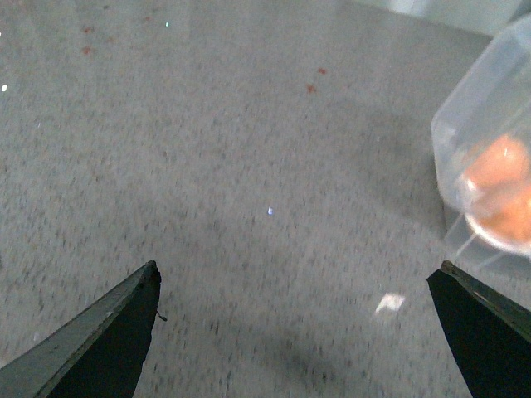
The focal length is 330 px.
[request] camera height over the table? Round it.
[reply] about 19cm
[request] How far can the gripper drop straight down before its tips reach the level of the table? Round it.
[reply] about 10cm
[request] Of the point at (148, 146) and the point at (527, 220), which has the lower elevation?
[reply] the point at (148, 146)
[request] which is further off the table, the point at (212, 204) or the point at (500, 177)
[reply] the point at (500, 177)
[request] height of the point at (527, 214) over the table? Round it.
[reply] about 5cm
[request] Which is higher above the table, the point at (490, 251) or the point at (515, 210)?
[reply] the point at (515, 210)
